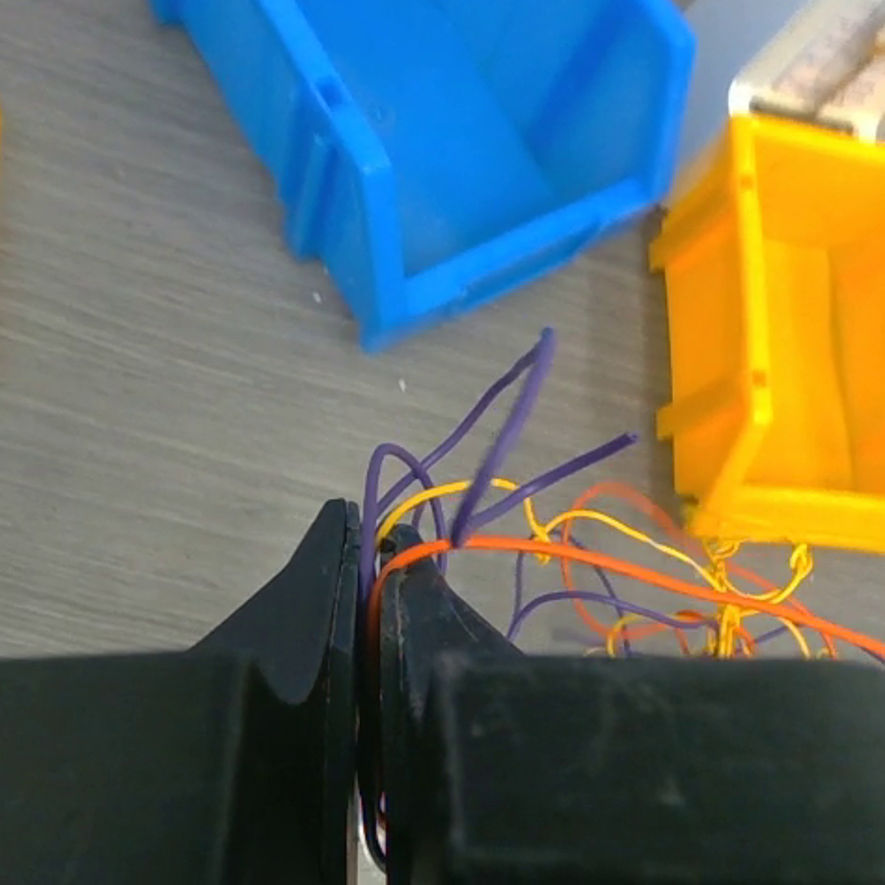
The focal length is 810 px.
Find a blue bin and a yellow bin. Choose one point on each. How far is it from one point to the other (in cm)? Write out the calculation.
Blue bin: at (457, 116), depth ≈ 40.5 cm
Yellow bin: at (831, 420), depth ≈ 40.9 cm
Gap in the image plane ≈ 24.6 cm
Depth gap = 40.9 - 40.5 = 0.4 cm
Total distance = sqrt(gap in the image plane^2 + depth gap^2) = sqrt(24.6^2 + 0.4^2) = 24.6 cm
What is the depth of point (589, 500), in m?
0.373
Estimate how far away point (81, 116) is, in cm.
36.7
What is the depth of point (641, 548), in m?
0.372
